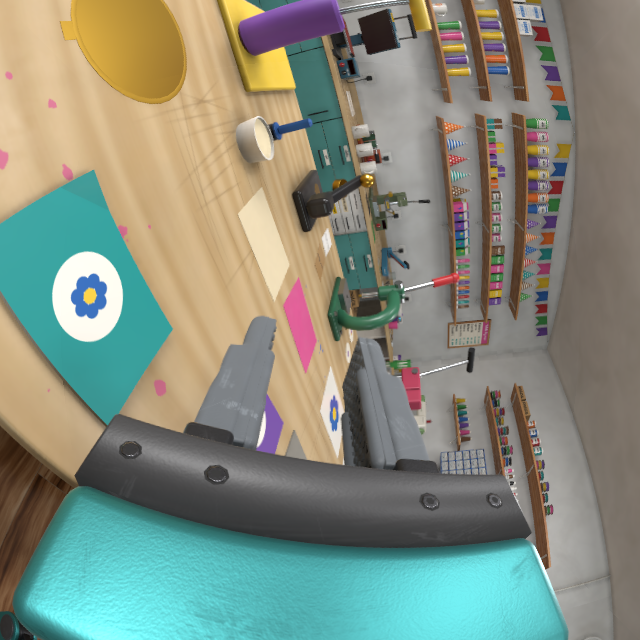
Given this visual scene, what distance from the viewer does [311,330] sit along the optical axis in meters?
0.658

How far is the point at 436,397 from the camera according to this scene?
3.103 meters

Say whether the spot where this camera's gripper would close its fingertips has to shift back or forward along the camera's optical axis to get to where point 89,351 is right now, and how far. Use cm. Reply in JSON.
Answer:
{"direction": "forward", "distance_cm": 2.7}

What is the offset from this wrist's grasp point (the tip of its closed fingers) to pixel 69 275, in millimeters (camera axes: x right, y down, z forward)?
(-155, -44, 14)

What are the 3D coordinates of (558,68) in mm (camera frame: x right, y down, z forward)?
(1761, -1857, 1471)

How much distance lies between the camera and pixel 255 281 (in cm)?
44.0

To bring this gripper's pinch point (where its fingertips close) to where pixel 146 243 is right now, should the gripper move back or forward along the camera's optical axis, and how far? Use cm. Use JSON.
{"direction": "forward", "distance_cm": 9.2}

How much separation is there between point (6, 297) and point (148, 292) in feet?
0.403

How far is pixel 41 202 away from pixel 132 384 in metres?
0.143

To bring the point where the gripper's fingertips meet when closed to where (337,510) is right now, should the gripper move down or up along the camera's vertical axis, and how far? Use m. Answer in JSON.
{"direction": "down", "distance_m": 0.019}

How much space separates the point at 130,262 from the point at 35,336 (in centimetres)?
9.9

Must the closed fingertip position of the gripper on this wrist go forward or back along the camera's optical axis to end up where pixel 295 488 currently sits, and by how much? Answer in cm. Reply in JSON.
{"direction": "back", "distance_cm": 9.6}

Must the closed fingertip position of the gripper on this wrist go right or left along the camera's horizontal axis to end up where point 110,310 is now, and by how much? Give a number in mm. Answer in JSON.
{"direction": "left", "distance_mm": 143}

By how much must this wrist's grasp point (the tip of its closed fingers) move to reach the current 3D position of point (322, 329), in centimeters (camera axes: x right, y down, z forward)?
(1.0, 0.6, 58.5)

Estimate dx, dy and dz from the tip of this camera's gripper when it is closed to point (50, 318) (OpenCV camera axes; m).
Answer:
(-0.157, -0.017, -0.001)

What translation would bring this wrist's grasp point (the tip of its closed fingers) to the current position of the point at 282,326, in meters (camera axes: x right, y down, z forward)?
(-0.055, -0.005, 0.365)

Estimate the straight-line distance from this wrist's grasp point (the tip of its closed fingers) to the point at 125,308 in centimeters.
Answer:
15.4

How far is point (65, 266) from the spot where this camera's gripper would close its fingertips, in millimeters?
164

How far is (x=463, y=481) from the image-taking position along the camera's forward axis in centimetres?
6.6

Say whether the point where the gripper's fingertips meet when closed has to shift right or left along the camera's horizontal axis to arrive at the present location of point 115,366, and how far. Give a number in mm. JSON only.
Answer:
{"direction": "left", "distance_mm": 140}
